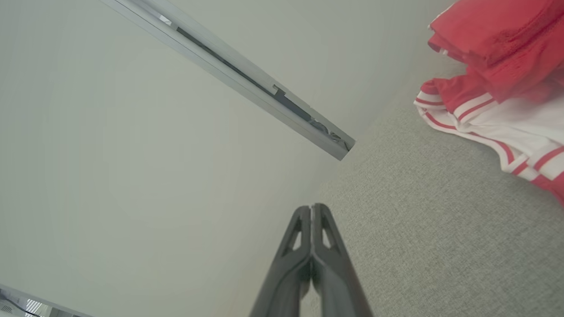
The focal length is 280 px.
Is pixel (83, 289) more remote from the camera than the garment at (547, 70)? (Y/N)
Y.
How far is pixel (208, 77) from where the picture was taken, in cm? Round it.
70 cm.
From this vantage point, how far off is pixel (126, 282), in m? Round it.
0.85 m.
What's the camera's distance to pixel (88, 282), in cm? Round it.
85 cm.
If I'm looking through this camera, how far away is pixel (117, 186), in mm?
770 mm.
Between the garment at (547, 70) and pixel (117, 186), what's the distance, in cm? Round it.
87 cm.
